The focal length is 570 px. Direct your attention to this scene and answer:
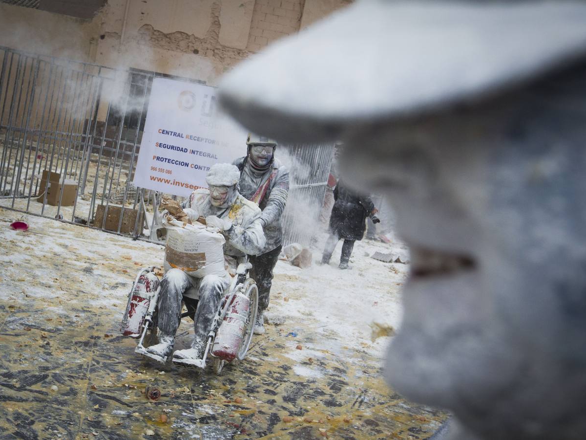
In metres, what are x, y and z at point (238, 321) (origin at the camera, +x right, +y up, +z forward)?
(-0.44, -0.81, 4.56)

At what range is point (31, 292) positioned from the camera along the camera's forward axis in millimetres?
6097

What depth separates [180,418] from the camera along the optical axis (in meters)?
3.98

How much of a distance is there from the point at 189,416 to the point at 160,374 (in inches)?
31.8

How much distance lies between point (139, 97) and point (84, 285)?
9.00 metres

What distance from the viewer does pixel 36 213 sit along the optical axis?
10.7m

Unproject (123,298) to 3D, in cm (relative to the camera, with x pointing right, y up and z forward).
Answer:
(-199, -93, 669)

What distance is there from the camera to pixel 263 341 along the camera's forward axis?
20.2 ft

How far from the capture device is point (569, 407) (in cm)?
59

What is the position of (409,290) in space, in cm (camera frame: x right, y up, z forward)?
(15, -9, 73)

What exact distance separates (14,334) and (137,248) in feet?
15.4

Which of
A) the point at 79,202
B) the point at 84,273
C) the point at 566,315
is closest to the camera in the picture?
the point at 566,315

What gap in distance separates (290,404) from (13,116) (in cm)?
1683

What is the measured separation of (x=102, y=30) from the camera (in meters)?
18.1

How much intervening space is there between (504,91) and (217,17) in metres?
18.3

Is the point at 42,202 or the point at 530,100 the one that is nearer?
the point at 530,100

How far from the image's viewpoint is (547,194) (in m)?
0.56

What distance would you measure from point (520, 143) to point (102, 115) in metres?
19.0

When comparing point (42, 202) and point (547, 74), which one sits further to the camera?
point (42, 202)

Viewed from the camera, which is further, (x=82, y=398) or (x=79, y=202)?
(x=79, y=202)

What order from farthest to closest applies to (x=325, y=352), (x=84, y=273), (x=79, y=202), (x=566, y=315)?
(x=79, y=202)
(x=84, y=273)
(x=325, y=352)
(x=566, y=315)

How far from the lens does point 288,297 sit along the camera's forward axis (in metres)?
8.38

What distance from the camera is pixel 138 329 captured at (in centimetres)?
464
